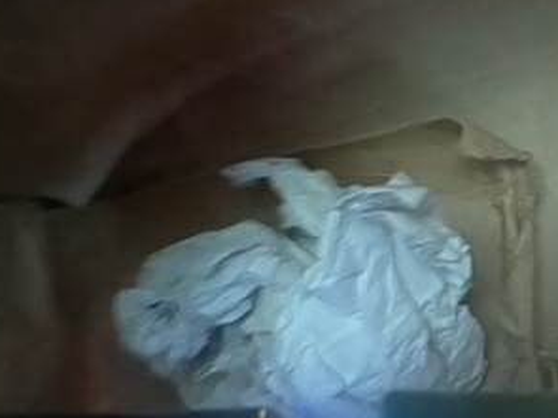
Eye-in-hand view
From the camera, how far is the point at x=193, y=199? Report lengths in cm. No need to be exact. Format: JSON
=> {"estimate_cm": 14}
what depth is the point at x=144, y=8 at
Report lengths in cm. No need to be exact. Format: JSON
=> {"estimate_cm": 10}
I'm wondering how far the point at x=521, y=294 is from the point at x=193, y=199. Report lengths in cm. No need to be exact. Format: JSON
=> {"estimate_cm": 7}
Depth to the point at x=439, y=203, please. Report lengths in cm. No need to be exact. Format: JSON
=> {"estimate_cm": 12}
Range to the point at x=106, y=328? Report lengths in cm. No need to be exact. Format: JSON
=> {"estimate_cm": 14}
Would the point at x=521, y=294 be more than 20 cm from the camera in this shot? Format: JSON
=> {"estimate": false}
